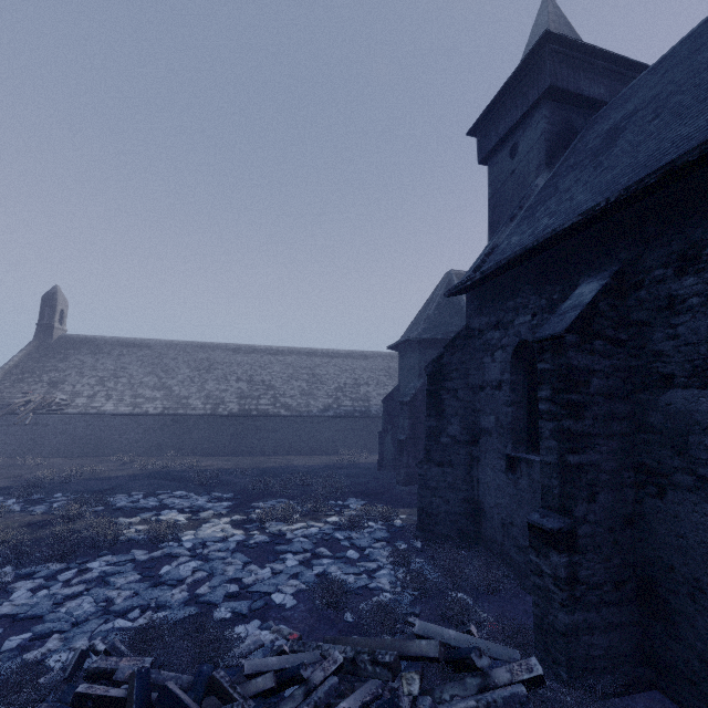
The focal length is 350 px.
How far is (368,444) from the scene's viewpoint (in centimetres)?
2816

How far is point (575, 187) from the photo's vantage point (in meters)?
8.12

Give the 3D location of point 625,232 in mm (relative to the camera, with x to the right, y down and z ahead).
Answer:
(4474, -1996, 5832)

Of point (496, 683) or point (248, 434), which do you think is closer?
point (496, 683)

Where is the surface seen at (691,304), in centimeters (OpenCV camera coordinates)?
(462, -67, 484)

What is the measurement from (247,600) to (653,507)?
725 cm

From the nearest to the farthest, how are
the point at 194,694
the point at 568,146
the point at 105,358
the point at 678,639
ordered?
the point at 194,694 → the point at 678,639 → the point at 568,146 → the point at 105,358

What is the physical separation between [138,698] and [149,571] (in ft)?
15.1

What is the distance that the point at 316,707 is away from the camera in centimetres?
419

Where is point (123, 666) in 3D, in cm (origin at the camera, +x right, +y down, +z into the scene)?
(-295, 400, 453)

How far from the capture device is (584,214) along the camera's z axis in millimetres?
5918

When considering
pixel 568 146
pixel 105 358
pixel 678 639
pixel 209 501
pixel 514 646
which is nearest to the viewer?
pixel 678 639

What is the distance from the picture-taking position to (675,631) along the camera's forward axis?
15.8ft

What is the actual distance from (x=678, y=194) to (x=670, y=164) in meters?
0.67

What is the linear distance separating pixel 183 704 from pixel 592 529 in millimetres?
5647

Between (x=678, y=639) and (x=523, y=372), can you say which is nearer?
(x=678, y=639)

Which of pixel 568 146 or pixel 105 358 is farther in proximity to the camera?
pixel 105 358

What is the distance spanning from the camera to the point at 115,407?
24578 mm

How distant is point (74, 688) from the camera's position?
4.48 meters

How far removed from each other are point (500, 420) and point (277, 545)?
682cm

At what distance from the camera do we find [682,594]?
4758 mm

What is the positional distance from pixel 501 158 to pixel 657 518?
13.0 m

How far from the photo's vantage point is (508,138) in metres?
13.2
